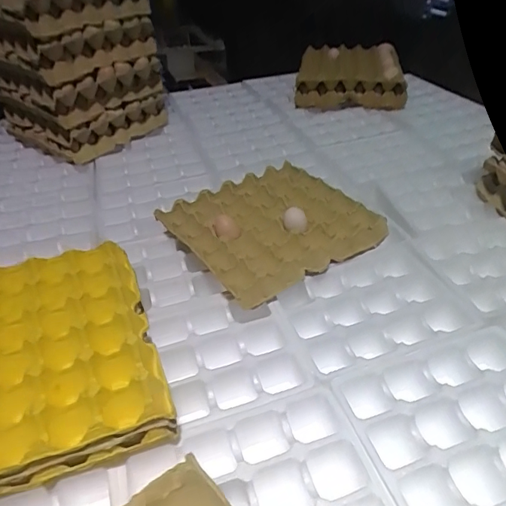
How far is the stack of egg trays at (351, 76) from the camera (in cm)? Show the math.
Opposite edges: (295, 81), (406, 80)
Physical size ≈ 33.5 cm
Size in pixels = √((406 - 295)² + (81 - 80)²) = 111 px
Focal length ≈ 440 px
Depth = focal length × physical size / size in pixels = 440 × 33.5 / 111 = 132.8 cm
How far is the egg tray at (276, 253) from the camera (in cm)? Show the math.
Opposite edges: (155, 211), (387, 234)
Physical size ≈ 39.3 cm
Size in pixels = √((387 - 155)² + (234 - 211)²) = 233 px
Depth = focal length × physical size / size in pixels = 440 × 39.3 / 233 = 74.2 cm
